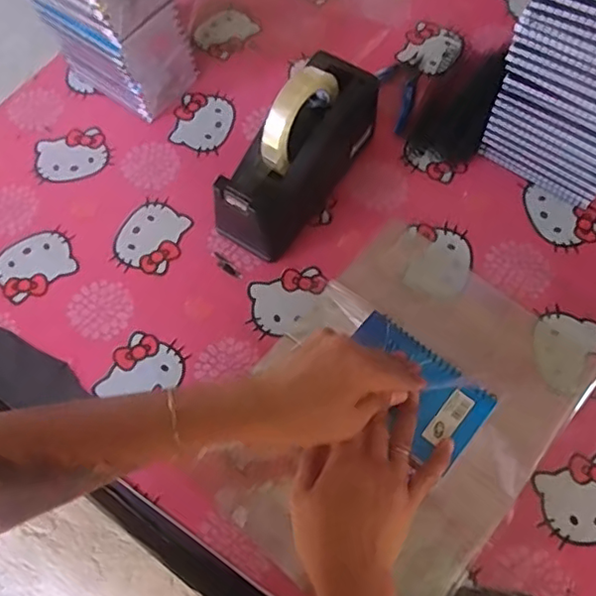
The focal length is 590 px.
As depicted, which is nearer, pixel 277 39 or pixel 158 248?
pixel 158 248

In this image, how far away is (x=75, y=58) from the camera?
69.9cm

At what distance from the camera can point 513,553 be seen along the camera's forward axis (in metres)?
0.488

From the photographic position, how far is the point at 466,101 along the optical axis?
0.678 m

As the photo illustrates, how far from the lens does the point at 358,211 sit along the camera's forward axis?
2.062 ft

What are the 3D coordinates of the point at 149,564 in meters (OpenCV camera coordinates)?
(-0.336, 0.605, 1.349)

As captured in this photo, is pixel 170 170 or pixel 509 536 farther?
pixel 170 170

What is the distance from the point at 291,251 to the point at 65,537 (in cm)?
113.6

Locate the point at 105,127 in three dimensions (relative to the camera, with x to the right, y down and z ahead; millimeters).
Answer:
(-228, -203, 703)

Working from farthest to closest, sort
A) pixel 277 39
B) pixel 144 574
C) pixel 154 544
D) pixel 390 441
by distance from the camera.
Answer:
pixel 144 574 > pixel 277 39 > pixel 154 544 > pixel 390 441

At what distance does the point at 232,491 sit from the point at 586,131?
465mm

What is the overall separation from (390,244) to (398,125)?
15.7 centimetres

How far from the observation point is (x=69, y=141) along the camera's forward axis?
27.26 inches

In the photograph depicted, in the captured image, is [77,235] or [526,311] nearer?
[526,311]

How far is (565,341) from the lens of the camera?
1.813 ft

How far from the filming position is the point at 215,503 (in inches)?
20.45

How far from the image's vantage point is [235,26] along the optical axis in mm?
760

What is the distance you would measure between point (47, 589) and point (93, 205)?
41.90 inches

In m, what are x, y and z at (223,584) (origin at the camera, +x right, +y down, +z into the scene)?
(-0.066, 0.257, 0.530)

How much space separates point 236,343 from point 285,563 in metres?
0.203

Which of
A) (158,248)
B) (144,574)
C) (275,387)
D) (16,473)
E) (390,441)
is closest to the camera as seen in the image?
(16,473)

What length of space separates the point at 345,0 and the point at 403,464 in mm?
611

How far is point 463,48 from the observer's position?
2.354ft
